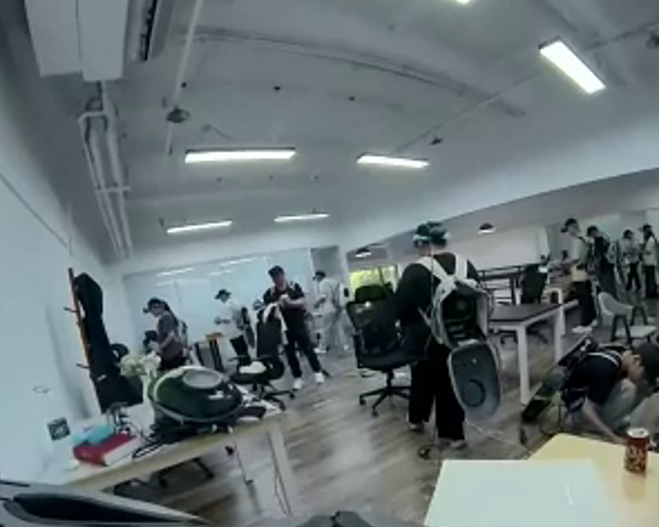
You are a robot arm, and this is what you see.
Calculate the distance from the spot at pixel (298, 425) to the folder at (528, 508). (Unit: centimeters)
Somewhere around 286.9 cm.
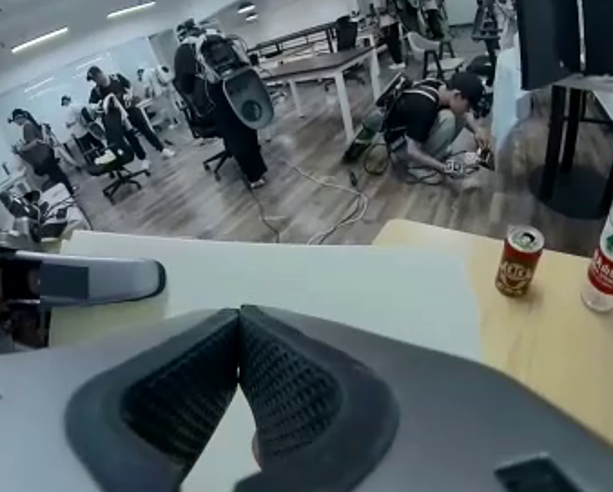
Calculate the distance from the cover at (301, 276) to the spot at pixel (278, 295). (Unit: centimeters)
Somewhere around 2.1 cm.
